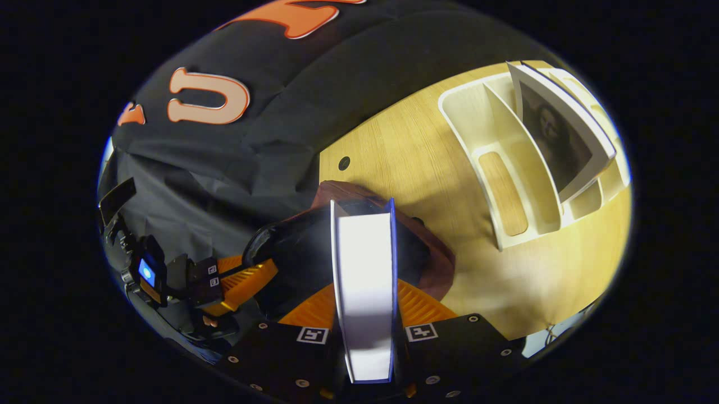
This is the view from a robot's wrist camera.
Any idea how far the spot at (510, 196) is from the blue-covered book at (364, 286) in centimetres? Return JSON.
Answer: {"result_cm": 32.0}
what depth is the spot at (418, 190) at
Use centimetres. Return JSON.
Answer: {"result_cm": 39.9}
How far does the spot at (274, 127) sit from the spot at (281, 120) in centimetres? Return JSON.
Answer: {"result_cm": 4.4}
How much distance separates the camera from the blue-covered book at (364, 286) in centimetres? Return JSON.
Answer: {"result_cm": 10.0}
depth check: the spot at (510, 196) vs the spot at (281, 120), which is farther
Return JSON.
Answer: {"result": "spot at (281, 120)"}
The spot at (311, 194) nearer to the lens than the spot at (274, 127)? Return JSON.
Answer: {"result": false}
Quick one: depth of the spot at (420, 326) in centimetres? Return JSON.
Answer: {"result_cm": 6.8}
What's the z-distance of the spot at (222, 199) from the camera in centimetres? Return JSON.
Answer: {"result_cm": 57.5}
